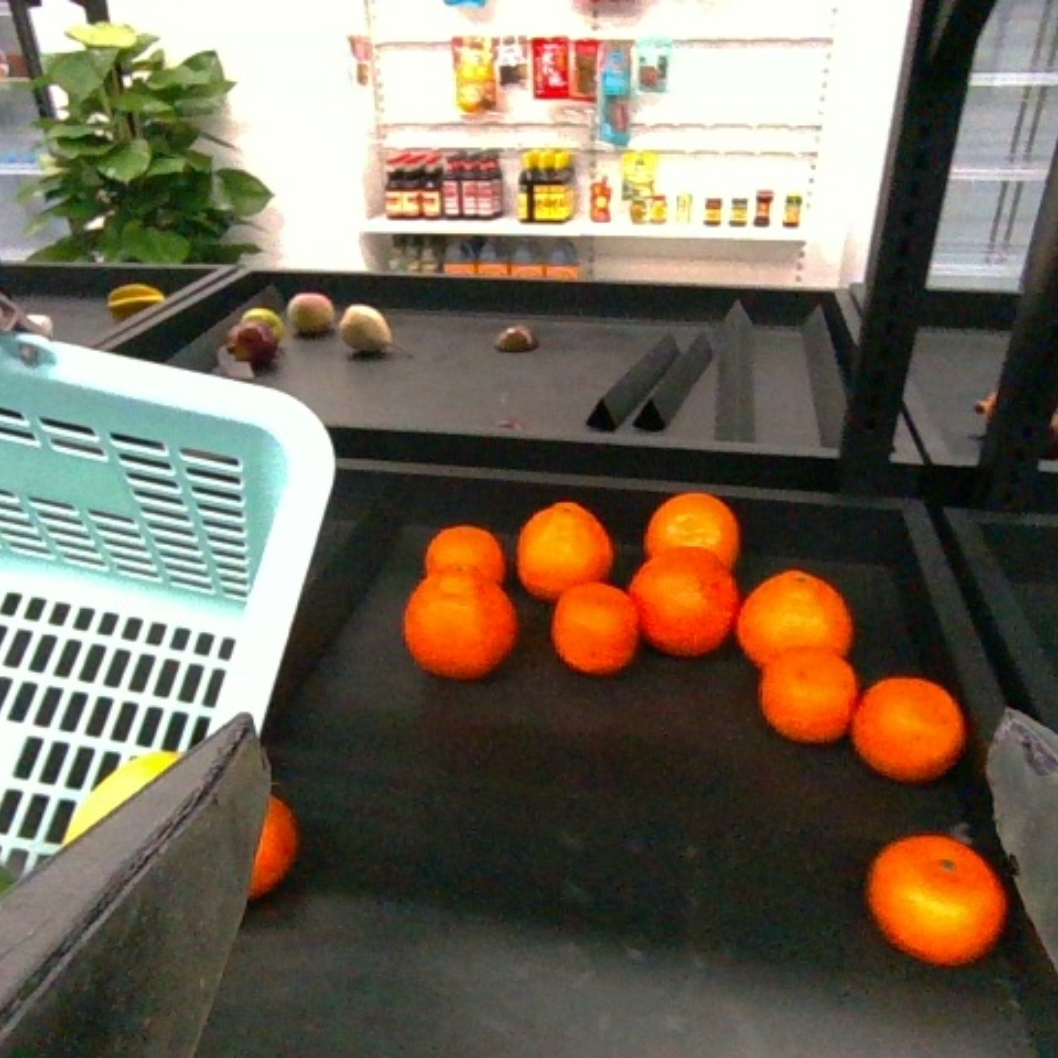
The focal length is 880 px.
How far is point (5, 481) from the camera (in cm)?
41.5
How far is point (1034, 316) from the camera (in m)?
0.775
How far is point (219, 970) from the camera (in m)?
0.089
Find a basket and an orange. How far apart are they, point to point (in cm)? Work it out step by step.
Basket: pixel (73, 530), depth ~ 45.0 cm
Orange: pixel (911, 726), depth ~ 63.9 cm
Gap in the image plane ~ 53.1 cm
Depth gap = 63.9 - 45.0 = 18.9 cm
Distance = sqrt(gap in the image plane**2 + depth gap**2) = sqrt(53.1**2 + 18.9**2) = 56.4 cm
